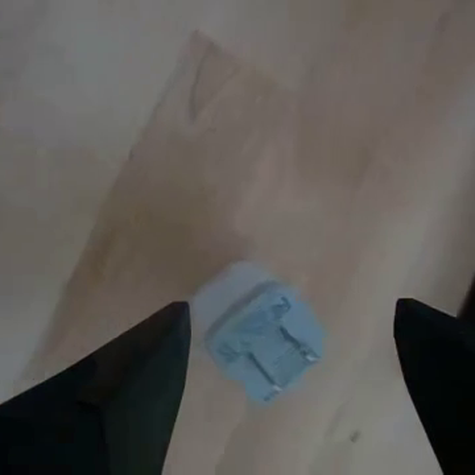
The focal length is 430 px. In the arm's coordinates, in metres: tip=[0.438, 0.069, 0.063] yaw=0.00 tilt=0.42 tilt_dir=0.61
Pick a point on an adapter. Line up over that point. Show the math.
Adapter: at (263, 334)
Going straight down, the gripper lands at: (222, 268)
Gap right in the picture ≈ 0.003 m
Gap up in the picture ≈ -0.015 m
Picture right, in the arm's axes = (cos(yaw), sin(yaw)) = (cos(0.00), sin(0.00)) = (1.000, 0.000)
Picture up, in the arm's axes = (-sin(yaw), cos(yaw)) = (0.000, 1.000)
Move = gap right * picture right + gap up * picture up = 0.003 * (1.000, 0.000) + (-0.015) * (0.000, 1.000) = (0.003, -0.015) m
Target = tip + move = (0.438, 0.069) + (0.003, -0.015) = (0.441, 0.054) m
Length of the move = sqrt(0.003^2 + (-0.015)^2) = 0.015 m
Lined up before moving (within 0.02 m)? 0.015 < 0.02, so yes
